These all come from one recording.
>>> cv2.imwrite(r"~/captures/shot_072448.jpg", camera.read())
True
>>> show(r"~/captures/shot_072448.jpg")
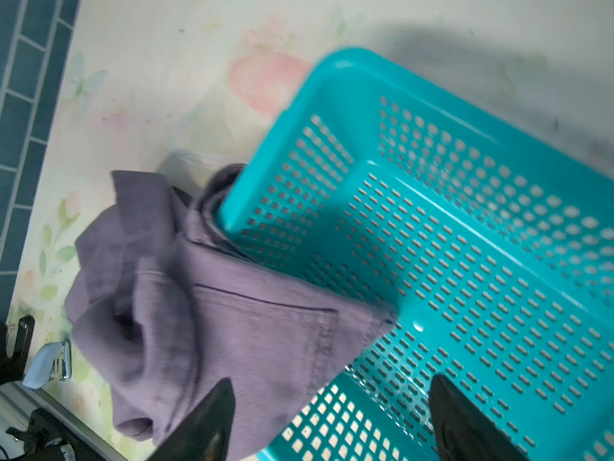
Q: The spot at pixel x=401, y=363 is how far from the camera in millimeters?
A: 251 mm
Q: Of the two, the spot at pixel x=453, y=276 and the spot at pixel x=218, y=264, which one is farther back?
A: the spot at pixel x=453, y=276
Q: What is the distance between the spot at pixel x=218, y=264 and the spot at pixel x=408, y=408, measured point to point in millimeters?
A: 222 mm
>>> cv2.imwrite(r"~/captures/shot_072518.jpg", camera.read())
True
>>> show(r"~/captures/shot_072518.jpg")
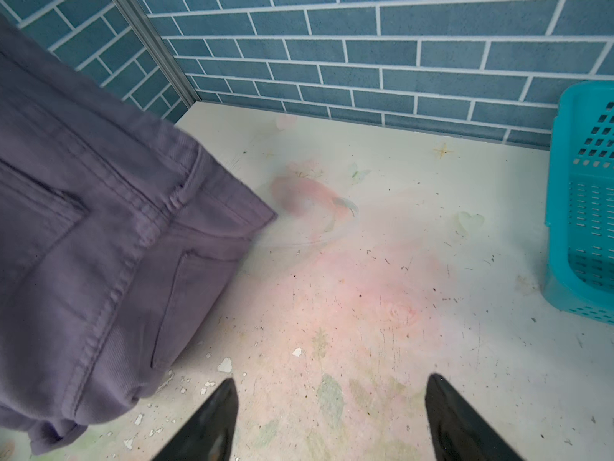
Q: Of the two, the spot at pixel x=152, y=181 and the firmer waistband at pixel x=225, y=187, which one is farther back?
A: the firmer waistband at pixel x=225, y=187
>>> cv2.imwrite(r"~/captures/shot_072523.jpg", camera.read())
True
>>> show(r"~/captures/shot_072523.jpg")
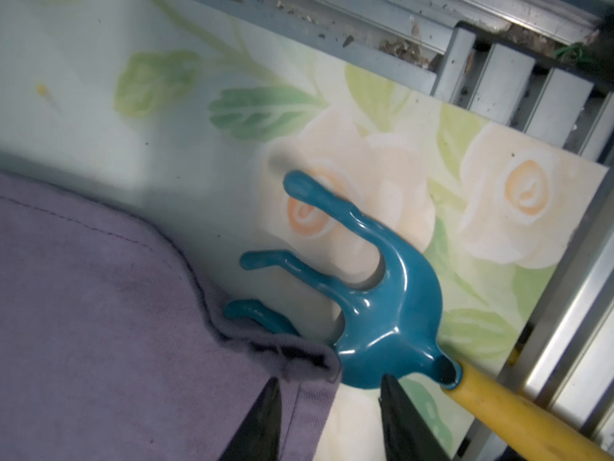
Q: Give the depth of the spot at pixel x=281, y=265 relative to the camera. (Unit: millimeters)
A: 124 mm
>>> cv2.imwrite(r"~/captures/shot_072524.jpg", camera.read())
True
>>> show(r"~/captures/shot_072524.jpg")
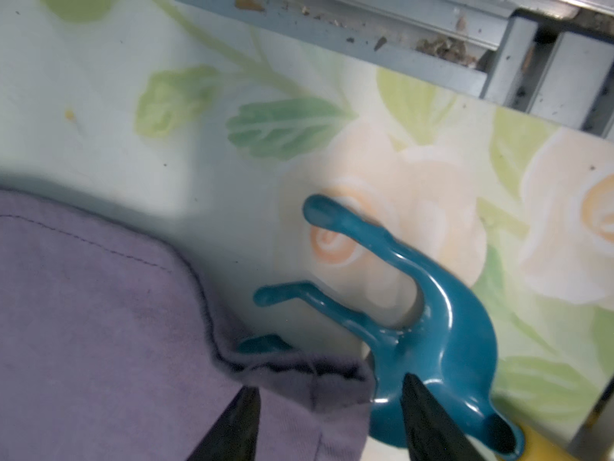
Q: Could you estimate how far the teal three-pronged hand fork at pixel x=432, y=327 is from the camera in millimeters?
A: 97 mm
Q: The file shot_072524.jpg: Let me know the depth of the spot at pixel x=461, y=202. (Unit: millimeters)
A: 93 mm
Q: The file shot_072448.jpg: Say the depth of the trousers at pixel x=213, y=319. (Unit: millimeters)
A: 199 mm
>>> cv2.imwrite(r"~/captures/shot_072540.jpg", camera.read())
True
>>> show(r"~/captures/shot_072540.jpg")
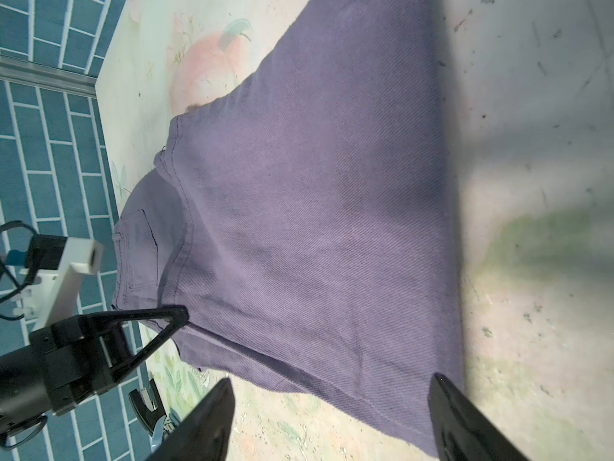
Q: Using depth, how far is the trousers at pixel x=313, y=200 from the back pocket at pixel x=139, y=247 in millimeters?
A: 416 mm
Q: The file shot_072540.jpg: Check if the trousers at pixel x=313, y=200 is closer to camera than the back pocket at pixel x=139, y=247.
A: yes
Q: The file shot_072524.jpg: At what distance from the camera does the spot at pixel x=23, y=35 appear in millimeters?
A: 125 mm
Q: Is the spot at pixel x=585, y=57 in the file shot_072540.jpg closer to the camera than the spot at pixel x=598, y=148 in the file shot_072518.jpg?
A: yes
